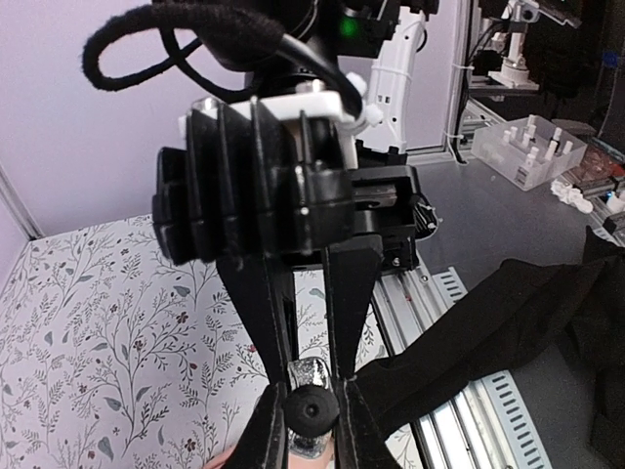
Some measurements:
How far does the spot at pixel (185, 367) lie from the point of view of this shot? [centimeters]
37.2 cm
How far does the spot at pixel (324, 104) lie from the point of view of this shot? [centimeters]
6.5 cm
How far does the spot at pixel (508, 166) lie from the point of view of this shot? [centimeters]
59.6 cm
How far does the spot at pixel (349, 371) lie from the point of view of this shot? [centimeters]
12.1 cm
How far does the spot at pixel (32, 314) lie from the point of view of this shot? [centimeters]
43.5 cm
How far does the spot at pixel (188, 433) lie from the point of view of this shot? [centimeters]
30.8 cm
